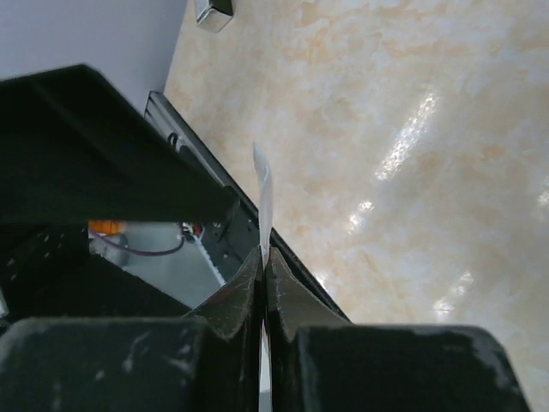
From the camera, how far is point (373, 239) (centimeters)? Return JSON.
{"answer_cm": 33.3}
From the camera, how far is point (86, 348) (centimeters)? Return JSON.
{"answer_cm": 3.2}
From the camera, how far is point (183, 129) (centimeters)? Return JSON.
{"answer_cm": 61.3}
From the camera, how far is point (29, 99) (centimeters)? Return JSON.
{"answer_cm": 11.1}
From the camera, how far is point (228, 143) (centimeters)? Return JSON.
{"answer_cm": 51.9}
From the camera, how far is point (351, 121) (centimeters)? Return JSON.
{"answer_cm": 35.1}
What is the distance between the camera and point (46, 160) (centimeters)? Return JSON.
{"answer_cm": 10.5}
